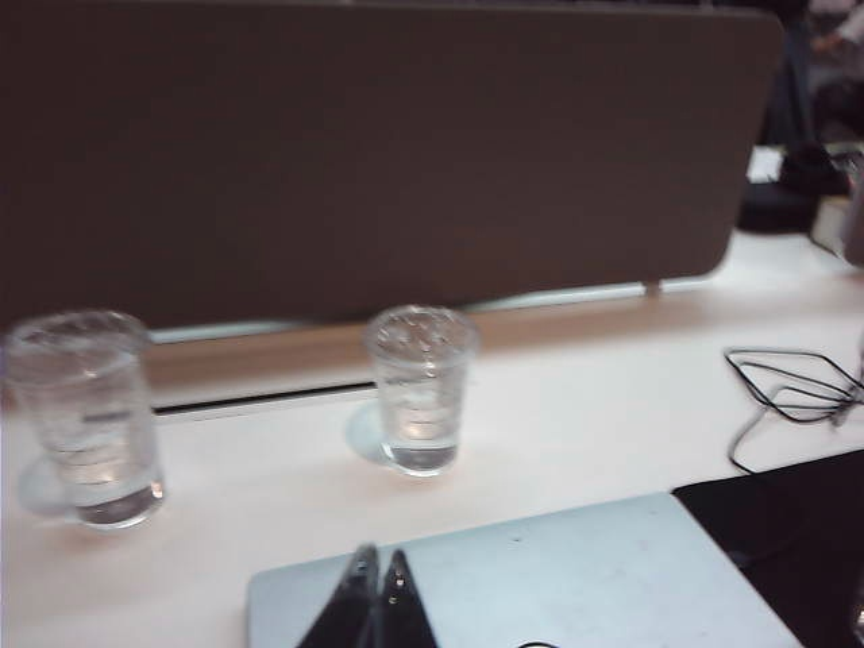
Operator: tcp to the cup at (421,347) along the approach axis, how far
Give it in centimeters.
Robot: 34.6 centimeters.
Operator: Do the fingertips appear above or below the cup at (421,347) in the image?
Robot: Below.
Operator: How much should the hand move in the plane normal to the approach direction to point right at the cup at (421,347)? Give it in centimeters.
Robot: Left by 1.1 centimeters / down by 16.8 centimeters.
